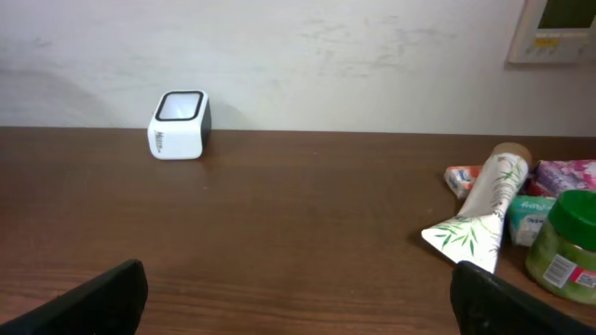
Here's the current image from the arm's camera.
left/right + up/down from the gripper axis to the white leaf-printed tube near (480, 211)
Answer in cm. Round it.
21 cm to the right, 12 cm down.
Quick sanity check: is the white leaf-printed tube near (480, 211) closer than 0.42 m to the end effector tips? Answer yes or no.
Yes.
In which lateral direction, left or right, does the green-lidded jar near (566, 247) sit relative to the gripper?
Right.
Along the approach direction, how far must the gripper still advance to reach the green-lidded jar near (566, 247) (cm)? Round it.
14 cm.
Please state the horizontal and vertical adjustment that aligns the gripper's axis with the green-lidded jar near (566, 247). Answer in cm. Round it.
24 cm to the right, 10 cm down.
